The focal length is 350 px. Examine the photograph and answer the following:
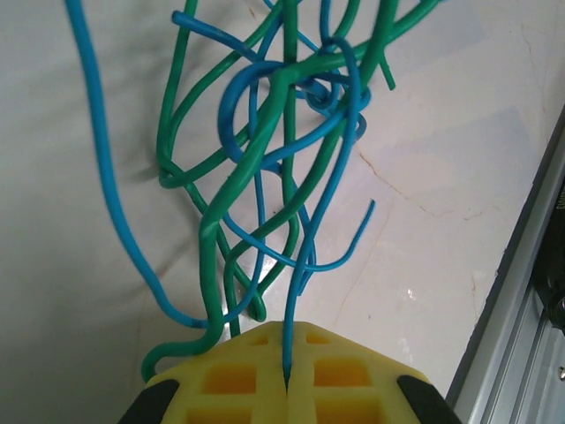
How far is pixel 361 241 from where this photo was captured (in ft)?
0.49

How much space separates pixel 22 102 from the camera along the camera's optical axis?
84 mm

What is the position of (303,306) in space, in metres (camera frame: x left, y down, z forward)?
(-0.007, 0.035, 0.128)

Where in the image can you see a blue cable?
(305, 266)

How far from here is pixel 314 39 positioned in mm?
144

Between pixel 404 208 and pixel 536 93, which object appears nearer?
pixel 404 208

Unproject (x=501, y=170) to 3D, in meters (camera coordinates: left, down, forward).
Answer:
(-0.149, -0.028, 0.234)

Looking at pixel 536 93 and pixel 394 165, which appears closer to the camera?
pixel 394 165

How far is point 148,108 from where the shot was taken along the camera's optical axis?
0.334 feet

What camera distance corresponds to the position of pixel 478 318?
19.9 cm

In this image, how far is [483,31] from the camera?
238 millimetres

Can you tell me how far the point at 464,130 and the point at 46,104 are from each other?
0.693 ft

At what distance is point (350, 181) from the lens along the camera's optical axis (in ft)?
0.48

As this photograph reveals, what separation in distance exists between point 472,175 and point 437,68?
67mm

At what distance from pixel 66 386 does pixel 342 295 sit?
9.5cm

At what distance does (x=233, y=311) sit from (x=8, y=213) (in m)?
0.06

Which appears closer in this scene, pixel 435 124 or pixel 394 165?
pixel 394 165

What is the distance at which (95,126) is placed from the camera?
92mm
